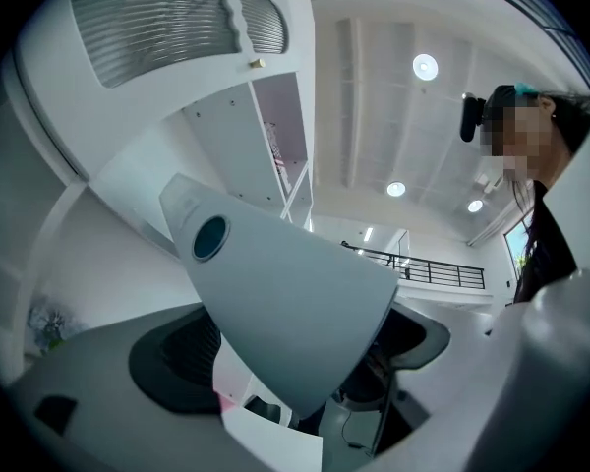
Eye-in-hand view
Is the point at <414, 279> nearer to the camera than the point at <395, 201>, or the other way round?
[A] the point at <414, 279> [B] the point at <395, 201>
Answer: A
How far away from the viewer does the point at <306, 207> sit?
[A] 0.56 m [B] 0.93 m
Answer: B
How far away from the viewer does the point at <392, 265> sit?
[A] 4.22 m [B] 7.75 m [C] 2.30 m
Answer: A
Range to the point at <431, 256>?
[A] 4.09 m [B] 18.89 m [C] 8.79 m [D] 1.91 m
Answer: A
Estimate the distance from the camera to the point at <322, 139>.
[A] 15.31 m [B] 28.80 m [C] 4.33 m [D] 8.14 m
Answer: C
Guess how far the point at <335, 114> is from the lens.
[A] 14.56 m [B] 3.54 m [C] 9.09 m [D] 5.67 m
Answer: B
